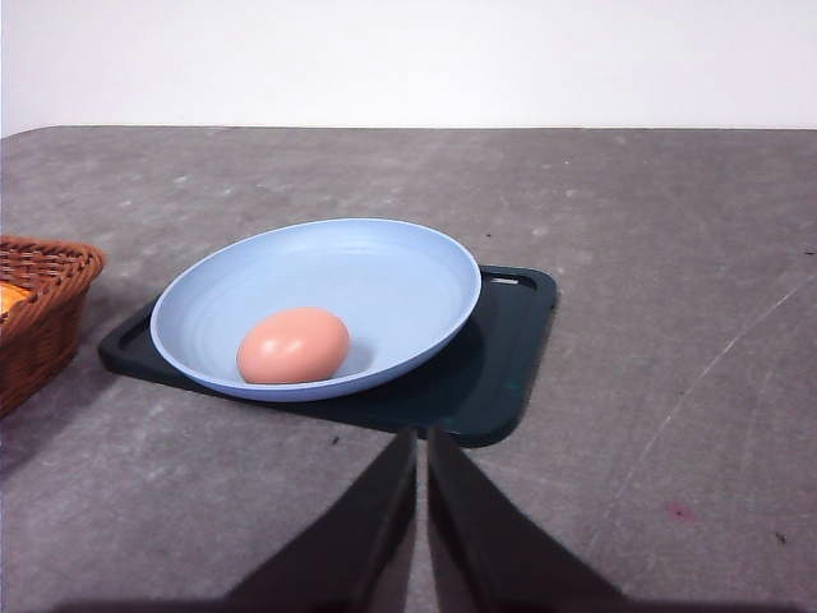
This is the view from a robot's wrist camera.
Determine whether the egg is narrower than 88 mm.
Yes
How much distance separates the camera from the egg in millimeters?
289 mm
